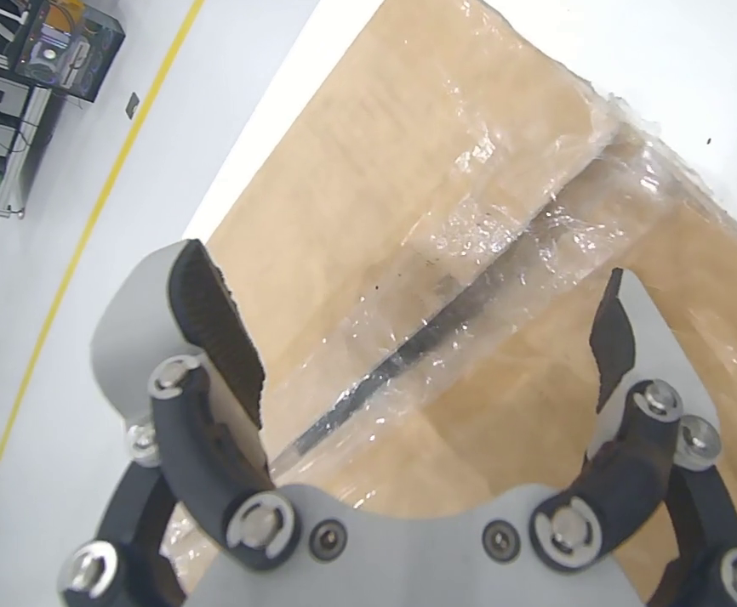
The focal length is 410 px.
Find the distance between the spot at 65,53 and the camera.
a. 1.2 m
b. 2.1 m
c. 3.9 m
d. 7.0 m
b
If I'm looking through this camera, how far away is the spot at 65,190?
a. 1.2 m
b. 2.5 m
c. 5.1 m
b
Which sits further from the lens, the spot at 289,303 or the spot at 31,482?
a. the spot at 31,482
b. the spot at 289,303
a
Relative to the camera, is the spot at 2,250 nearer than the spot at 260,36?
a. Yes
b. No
b
